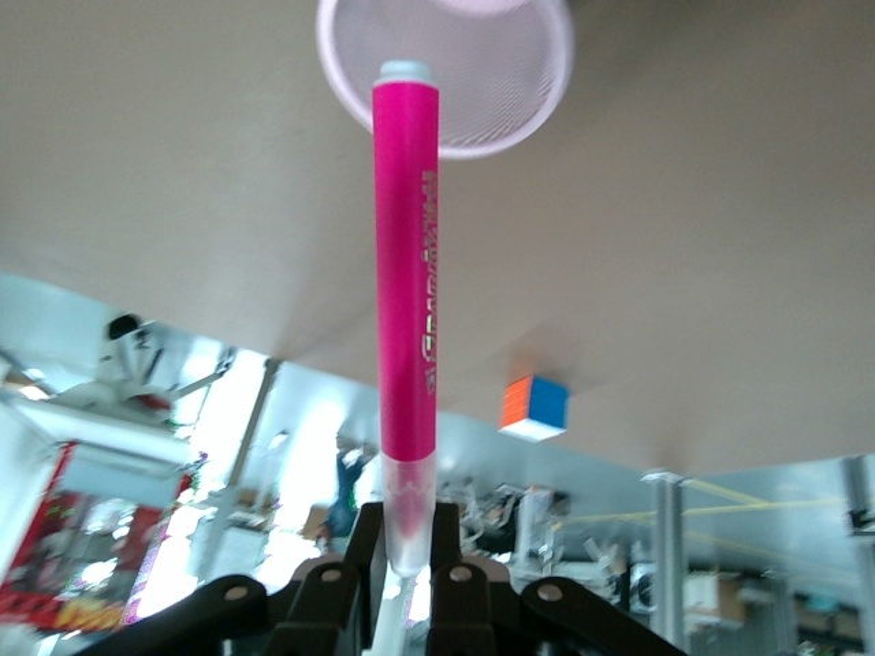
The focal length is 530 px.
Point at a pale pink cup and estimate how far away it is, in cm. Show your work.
Location: (506, 82)
Edge pixels: (327, 79), (568, 79)
Apparent size = 568 - 327 = 241 px
Actual size ≈ 9.9 cm
Distance from the camera = focal length × actual size / apparent size = 530 × 9.9 / 241 = 21.8 cm
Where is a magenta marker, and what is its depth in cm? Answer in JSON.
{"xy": [408, 261], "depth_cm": 11.5}
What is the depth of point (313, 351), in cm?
75.7
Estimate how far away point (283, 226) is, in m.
0.47
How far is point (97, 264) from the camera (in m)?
0.60
